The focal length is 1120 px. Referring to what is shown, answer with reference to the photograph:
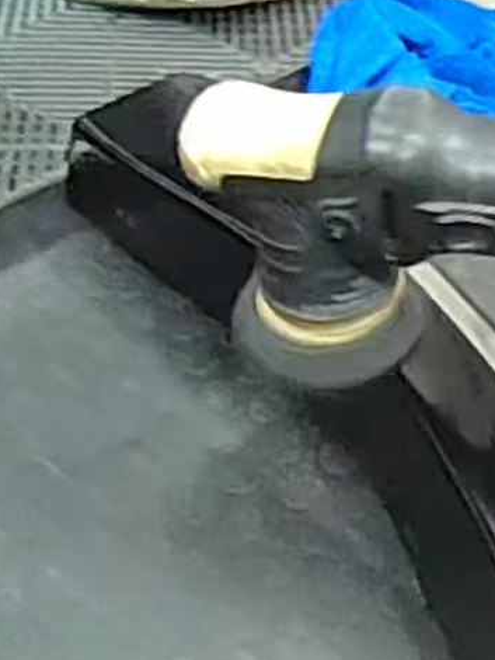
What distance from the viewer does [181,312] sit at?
2.556 feet

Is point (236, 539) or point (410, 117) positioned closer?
point (410, 117)

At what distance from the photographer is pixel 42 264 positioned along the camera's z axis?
80.5 centimetres

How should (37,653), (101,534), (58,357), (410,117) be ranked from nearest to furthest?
(410,117)
(37,653)
(101,534)
(58,357)

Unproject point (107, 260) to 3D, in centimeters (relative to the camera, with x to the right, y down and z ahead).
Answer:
(-9.9, -4.8, 81.1)

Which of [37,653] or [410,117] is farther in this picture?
[37,653]

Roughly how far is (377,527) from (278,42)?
56.8 cm

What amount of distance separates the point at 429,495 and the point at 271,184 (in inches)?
9.24

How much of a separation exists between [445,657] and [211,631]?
0.416ft

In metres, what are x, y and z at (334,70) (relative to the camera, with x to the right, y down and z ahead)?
(0.073, -0.213, 0.948)

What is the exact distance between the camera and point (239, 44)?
3.485 feet

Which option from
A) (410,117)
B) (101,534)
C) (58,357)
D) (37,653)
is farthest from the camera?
(58,357)

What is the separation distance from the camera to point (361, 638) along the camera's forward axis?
59.1 cm

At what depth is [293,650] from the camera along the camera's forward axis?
586 mm

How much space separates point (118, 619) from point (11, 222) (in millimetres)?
322

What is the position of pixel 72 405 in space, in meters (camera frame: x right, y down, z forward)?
(-0.111, 0.049, 0.719)

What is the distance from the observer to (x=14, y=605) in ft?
1.964

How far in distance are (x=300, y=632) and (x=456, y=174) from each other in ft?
0.850

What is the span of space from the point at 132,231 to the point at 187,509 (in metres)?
0.222

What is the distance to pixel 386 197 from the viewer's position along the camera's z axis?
506 millimetres

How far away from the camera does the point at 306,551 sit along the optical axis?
2.085 feet

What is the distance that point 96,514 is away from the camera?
2.131 feet
